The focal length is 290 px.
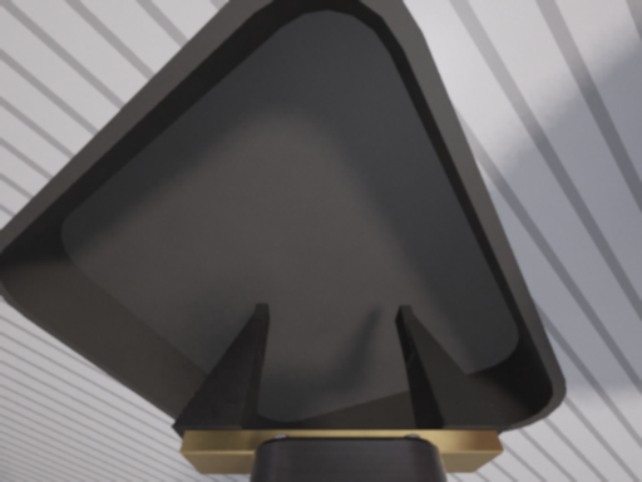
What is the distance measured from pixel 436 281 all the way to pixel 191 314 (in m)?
0.137

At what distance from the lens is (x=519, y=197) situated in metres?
0.121

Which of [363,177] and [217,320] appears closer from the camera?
[363,177]

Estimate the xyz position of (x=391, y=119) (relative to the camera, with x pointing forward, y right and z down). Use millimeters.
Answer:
(108, 26, -45)

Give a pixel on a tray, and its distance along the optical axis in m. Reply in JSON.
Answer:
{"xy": [287, 224], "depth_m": 0.134}

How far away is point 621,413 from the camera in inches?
7.30

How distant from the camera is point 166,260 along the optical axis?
15.2 cm

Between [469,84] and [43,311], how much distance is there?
0.681 feet

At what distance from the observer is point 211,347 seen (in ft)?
0.606

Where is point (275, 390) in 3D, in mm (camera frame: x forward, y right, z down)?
(202, -32, 104)

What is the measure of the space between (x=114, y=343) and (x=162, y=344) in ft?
0.091

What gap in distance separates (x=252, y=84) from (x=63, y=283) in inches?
5.55

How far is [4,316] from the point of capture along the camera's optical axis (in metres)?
0.193

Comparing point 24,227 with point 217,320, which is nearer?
point 24,227

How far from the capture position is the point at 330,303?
0.157 meters

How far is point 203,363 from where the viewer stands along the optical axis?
0.194 meters

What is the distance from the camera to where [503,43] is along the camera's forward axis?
9.6 cm

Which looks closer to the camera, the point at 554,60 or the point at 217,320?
the point at 554,60
